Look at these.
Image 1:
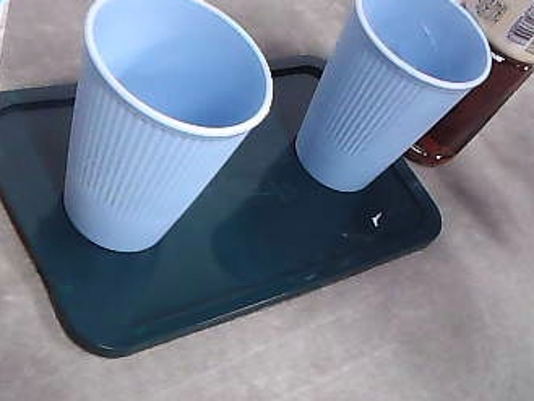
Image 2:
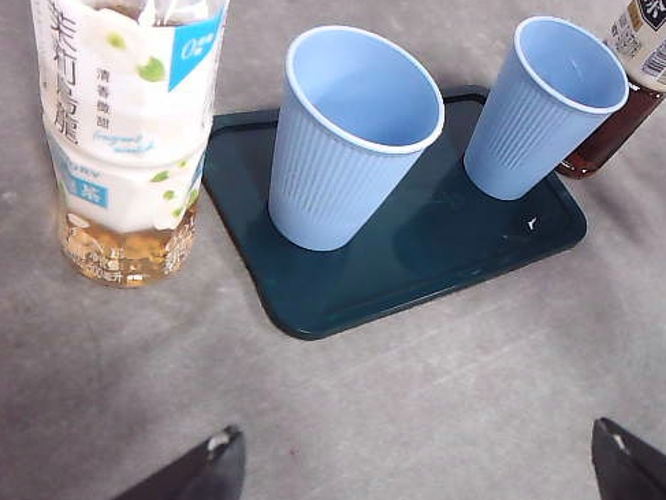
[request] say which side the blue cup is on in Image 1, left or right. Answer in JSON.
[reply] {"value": "right"}
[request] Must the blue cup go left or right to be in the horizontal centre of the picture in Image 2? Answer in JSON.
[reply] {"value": "left"}
